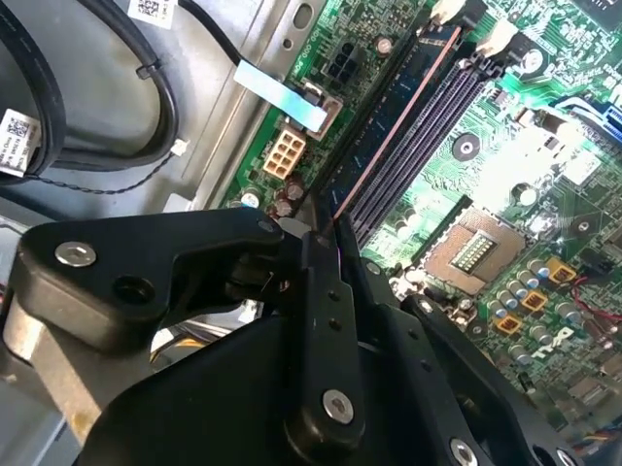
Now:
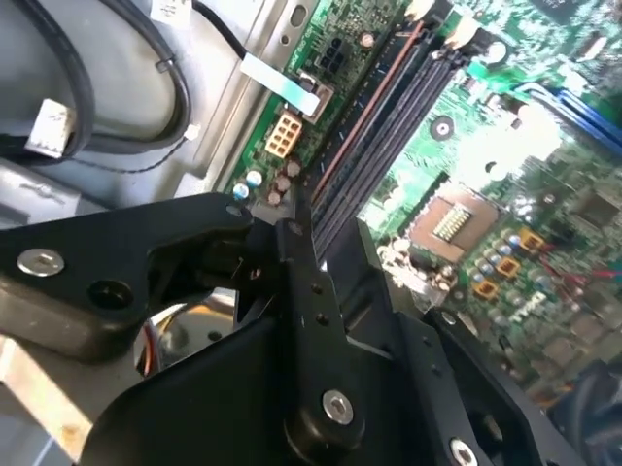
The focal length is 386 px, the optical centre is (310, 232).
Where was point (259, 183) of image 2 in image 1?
[255, 205]
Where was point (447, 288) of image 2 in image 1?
[465, 323]
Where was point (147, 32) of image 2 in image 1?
[126, 33]
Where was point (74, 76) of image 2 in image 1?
[37, 82]
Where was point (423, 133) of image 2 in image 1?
[444, 152]
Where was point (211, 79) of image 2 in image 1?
[202, 86]
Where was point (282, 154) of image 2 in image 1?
[282, 175]
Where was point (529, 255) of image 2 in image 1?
[558, 288]
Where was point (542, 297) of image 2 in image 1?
[570, 332]
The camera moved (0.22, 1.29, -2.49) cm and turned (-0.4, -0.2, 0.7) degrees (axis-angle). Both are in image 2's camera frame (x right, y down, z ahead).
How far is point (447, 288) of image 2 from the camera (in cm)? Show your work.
Same point in image 1: (465, 323)
Lens distortion: small
With the camera's turn undone = (465, 323) rotated by (0.4, 0.2, -0.7) degrees = (467, 318)
Parallax in y = 318 - 288 = 30 px
Pixels from centre = 318 - 232 = 86 px
Depth = (focal length * move down - pixels from centre * move ahead) / parallax = (386 * 1.29 - 86 * (-2.49)) / 30 = (497.94 - (-214.14)) / 30 = 712.08 / 30 = 23.7 cm
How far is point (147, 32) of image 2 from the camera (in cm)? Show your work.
Same point in image 1: (126, 33)
Lens distortion: small
With the camera's turn undone = (126, 33) rotated by (0.4, 0.2, -0.7) degrees = (125, 32)
Parallax in x = 125 - 147 = -22 px
Pixels from centre = 125 - 310 = -185 px
Depth = (focal length * move right - pixels from centre * move ahead) / parallax = (386 * 0.22 - (-185) * (-2.49)) / (-22) = (84.92 - 460.65) / (-22) = -375.73 / (-22) = 17.1 cm
